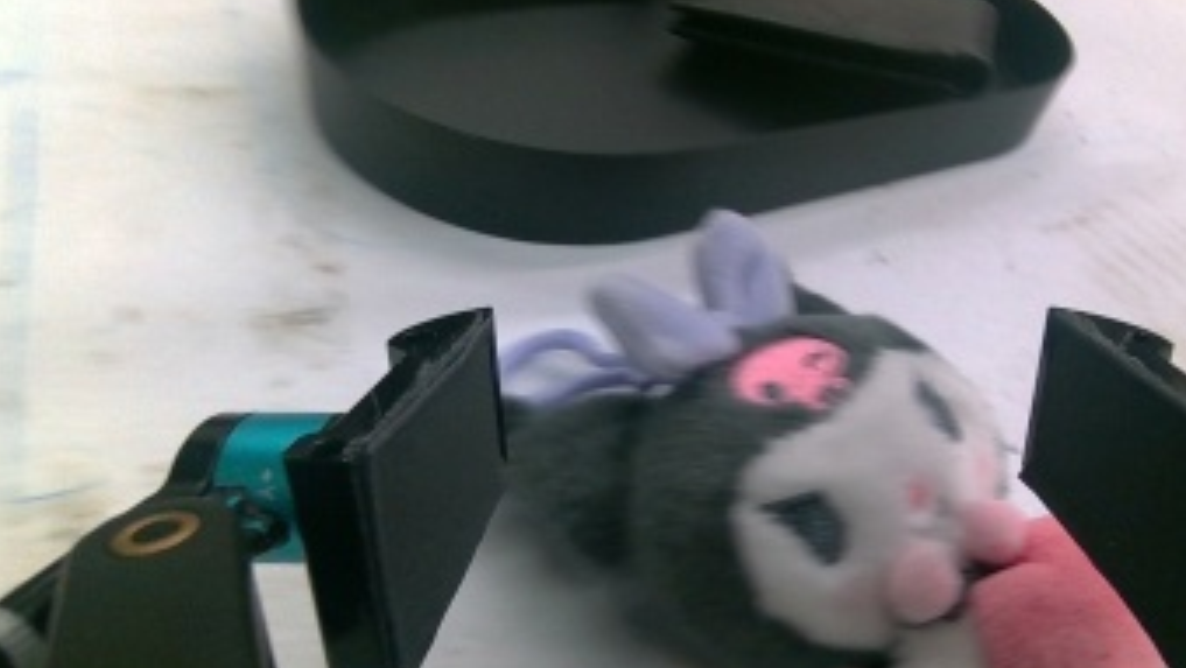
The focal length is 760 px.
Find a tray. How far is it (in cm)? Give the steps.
Pixel: (523, 106)
Edges: (309, 87), (1054, 87)
Size in pixels = 1054 − 309 = 745 px
True size ≈ 24.7 cm
Depth = focal length × true size / size in pixels = 760 × 24.7 / 745 = 25.2 cm
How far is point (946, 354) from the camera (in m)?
0.211
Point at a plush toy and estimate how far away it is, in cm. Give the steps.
Pixel: (764, 463)
Edges: (595, 311), (937, 616)
Size in pixels = √((937 − 595)² + (616 − 311)²) = 458 px
True size ≈ 7.5 cm
Depth = focal length × true size / size in pixels = 760 × 7.5 / 458 = 12.4 cm
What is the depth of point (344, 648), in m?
0.071
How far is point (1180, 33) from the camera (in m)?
0.448
